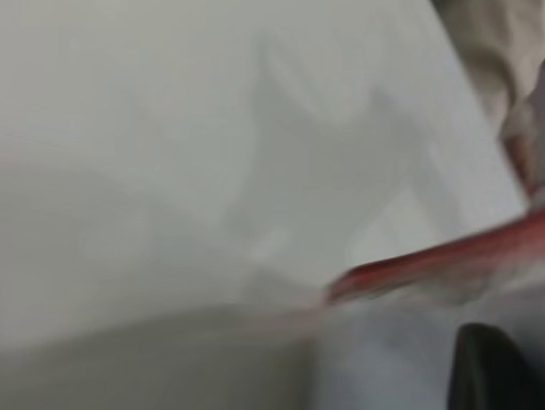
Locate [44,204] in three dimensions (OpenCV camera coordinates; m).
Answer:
(-0.075, 0.000, 0.218)

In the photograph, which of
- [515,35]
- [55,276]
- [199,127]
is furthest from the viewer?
[515,35]

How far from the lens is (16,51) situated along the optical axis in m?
0.232

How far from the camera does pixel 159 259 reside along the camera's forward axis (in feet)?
0.815

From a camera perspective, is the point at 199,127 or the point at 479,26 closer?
the point at 199,127

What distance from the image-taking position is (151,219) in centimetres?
25.3

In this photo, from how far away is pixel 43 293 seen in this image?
8.12 inches

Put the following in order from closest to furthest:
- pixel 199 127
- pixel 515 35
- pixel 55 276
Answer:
pixel 55 276, pixel 199 127, pixel 515 35

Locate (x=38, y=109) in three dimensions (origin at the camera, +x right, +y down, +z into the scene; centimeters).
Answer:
(-8.1, -3.3, 23.0)

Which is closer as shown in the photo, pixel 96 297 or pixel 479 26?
pixel 96 297

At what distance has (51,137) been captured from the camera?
0.755ft

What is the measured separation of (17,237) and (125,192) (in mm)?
50

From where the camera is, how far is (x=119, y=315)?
0.740 ft

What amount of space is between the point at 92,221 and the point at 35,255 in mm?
27

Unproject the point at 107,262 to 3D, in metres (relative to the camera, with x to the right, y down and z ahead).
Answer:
(-0.058, 0.020, 0.229)

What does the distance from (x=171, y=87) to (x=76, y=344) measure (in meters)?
0.127

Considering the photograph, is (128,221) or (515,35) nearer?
(128,221)

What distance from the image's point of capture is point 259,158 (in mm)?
325

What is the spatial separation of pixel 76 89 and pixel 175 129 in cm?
4.8

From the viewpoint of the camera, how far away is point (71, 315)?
211 mm

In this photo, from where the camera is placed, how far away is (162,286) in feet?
0.804

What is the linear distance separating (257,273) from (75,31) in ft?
0.409
